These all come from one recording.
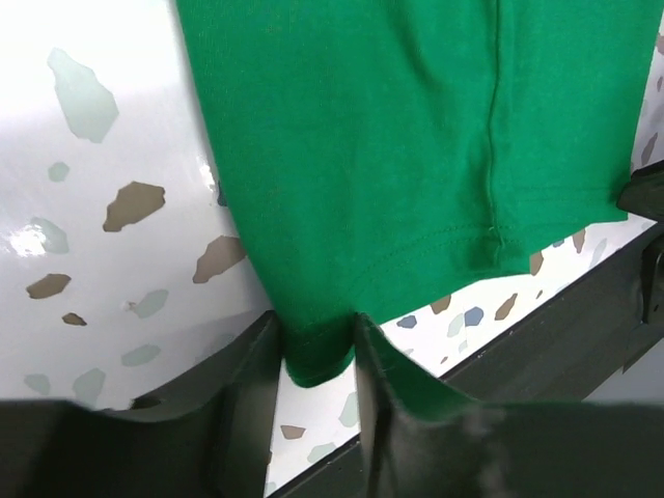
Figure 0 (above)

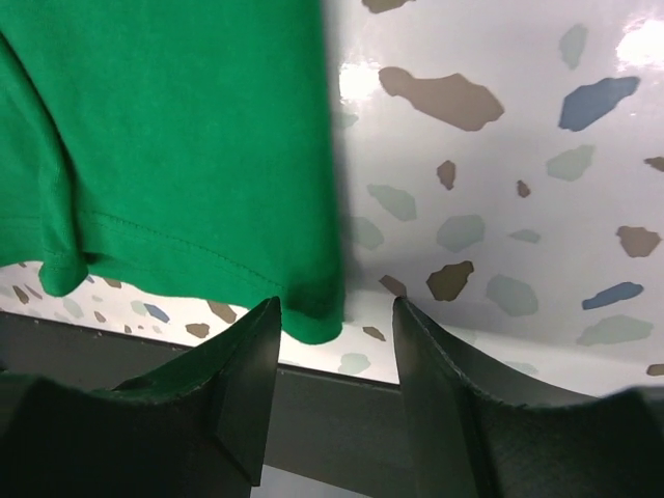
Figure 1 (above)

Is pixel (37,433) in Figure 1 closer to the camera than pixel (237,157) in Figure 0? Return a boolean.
true
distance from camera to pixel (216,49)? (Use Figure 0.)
roughly 10.9 cm
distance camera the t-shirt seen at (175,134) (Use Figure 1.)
roughly 13.4 cm
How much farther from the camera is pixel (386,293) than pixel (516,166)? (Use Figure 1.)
roughly 4.5 cm
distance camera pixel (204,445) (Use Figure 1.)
roughly 6.4 cm
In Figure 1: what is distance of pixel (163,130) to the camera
roughly 13.5 cm
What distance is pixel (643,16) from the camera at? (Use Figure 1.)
roughly 7.7 cm
